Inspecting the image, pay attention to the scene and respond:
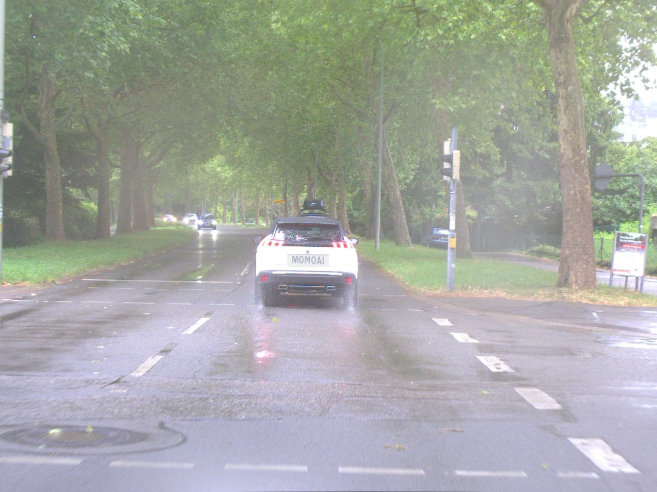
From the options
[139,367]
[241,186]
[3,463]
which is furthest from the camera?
[241,186]

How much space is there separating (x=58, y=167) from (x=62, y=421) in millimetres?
56063

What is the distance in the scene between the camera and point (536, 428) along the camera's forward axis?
420 inches

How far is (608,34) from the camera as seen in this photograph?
34.6 metres

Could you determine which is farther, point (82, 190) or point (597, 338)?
point (82, 190)

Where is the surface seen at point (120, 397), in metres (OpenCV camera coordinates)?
(-1.75, 1.26, 11.82)

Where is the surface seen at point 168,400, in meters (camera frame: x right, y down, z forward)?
(-1.31, 1.27, 11.62)

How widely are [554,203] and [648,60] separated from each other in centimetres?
3678

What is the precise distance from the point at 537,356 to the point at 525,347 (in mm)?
1147

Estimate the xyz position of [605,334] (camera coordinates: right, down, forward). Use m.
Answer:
(4.13, 1.31, 20.87)

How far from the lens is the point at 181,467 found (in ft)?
28.6

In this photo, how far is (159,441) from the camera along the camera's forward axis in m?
9.61

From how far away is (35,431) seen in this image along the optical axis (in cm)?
992

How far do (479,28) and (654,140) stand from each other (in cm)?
3827

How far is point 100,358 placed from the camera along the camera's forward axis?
14.9m

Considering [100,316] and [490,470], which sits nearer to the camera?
[490,470]

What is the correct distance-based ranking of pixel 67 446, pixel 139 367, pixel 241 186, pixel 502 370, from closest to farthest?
pixel 67 446, pixel 139 367, pixel 502 370, pixel 241 186

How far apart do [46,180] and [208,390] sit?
5517 cm

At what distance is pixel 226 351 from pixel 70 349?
1.79 meters

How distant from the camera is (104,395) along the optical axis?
11.8m

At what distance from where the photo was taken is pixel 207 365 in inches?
554

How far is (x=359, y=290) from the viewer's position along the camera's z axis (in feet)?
76.4

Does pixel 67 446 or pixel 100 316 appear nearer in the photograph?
pixel 67 446
